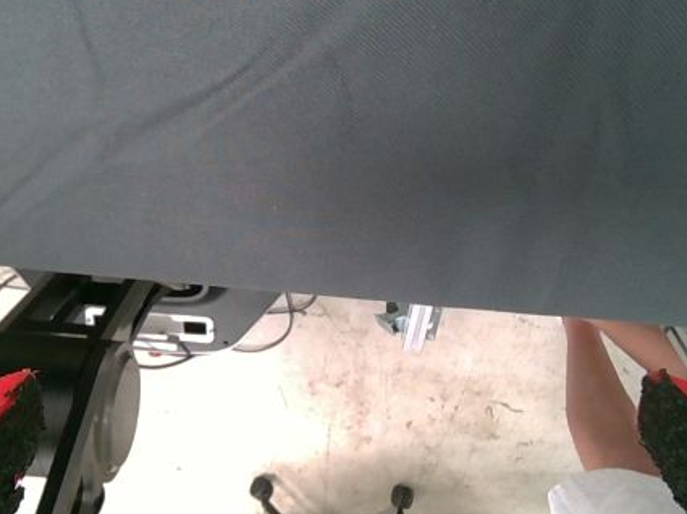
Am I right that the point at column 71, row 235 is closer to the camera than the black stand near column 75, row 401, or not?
Yes
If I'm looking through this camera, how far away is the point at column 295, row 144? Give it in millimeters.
I'd estimate 205 mm.
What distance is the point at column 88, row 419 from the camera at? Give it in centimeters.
Estimated at 40.6 cm.
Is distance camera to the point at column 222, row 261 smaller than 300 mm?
Yes
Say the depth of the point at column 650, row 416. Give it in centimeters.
Its depth is about 9.7 cm.
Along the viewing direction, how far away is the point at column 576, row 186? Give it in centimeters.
I'd say 21.8 cm.
